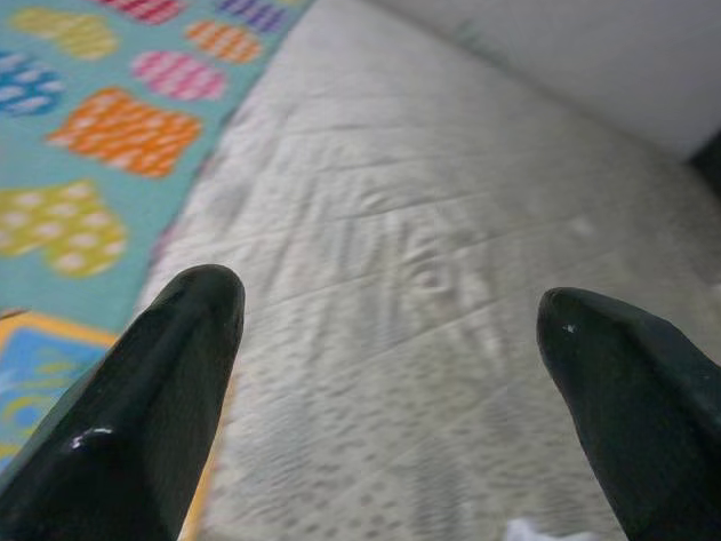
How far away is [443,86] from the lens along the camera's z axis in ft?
3.439

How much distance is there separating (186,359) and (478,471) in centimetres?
43.9

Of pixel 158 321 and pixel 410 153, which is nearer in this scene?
pixel 158 321

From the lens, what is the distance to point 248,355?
43.2 cm

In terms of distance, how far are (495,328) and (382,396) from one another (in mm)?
205

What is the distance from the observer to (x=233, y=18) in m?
0.845

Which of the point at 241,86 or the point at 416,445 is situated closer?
the point at 416,445

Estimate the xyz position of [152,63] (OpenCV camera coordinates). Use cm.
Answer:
(-29.8, -29.6, 66.3)

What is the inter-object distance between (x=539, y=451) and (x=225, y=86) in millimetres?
647

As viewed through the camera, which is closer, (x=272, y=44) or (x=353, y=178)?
(x=353, y=178)

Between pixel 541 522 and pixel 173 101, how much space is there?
2.158 ft

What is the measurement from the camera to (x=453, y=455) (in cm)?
44.6

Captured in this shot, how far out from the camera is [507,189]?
2.787 feet

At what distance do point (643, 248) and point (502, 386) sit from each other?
1.955 ft

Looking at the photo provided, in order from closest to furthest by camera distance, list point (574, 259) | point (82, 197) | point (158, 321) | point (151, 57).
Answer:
1. point (158, 321)
2. point (82, 197)
3. point (151, 57)
4. point (574, 259)

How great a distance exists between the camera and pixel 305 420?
0.412m

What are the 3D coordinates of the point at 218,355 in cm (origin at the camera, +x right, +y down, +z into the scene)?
(-2.6, 1.6, 8.6)

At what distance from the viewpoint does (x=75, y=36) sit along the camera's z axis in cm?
63.2

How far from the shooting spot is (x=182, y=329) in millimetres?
73

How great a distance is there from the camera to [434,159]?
81.1cm

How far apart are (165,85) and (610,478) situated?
70.7 centimetres

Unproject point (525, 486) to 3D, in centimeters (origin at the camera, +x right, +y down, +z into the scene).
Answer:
(16.2, 21.3, 45.5)

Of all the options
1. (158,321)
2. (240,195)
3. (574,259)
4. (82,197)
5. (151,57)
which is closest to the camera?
(158,321)
